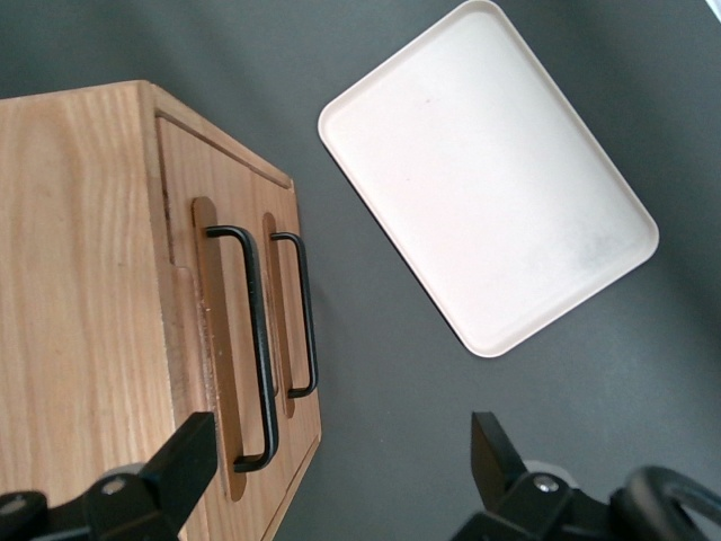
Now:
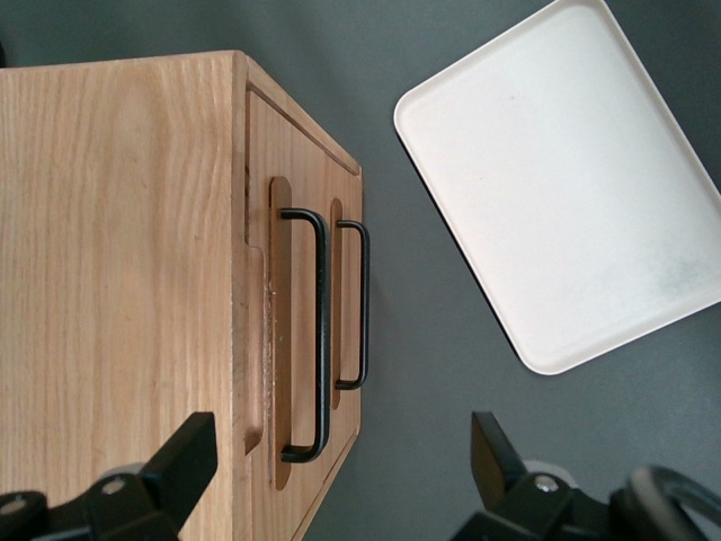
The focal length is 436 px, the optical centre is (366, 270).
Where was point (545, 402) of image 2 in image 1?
[493, 383]
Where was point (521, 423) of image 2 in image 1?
[473, 406]
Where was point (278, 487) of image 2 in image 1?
[234, 498]
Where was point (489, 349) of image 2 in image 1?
[435, 341]
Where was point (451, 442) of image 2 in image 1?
[410, 434]
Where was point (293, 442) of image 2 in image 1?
[246, 452]
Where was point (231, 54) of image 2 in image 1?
[135, 84]
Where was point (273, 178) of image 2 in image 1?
[194, 199]
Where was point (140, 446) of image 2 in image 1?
[84, 478]
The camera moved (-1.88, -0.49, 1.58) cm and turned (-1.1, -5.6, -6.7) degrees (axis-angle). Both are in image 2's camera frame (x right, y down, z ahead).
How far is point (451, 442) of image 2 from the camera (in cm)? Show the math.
Match in image 1: (410, 434)
Lens distortion: small
Corrected for the turn = (410, 434) rotated by (1.1, 5.6, 6.7) degrees = (434, 433)
Shift in x = 434 - 451 = -17 px
Pixels from centre = 434 - 366 = 68 px
Depth = (focal length · move right - pixels from centre · move ahead) / shift = (436 · (-1.88) - 68 · 1.58) / (-17) = (-819.68 - 107.44) / (-17) = -927.12 / (-17) = 54.5 cm
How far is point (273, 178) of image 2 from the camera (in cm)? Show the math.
Match in image 1: (194, 199)
Lens distortion: small
Corrected for the turn = (194, 199) rotated by (1.1, 5.6, 6.7) degrees = (250, 176)
Shift in x = 250 - 273 = -23 px
Pixels from centre = 250 - 366 = -116 px
Depth = (focal length · move right - pixels from centre · move ahead) / shift = (436 · (-1.88) - (-116) · 1.58) / (-23) = (-819.68 - (-183.28)) / (-23) = -636.4 / (-23) = 27.7 cm
